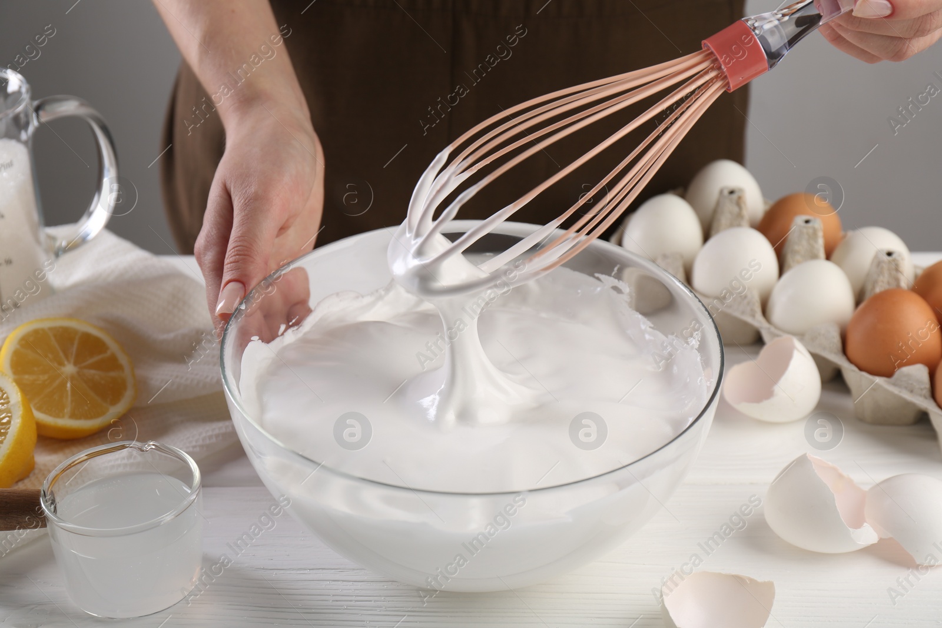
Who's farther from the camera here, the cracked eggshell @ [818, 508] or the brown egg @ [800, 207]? The brown egg
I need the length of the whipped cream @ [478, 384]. ~21.7 centimeters
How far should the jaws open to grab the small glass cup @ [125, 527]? ~6.7 centimeters
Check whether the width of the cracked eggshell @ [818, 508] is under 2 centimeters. No
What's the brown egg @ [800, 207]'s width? ~4.1 centimeters
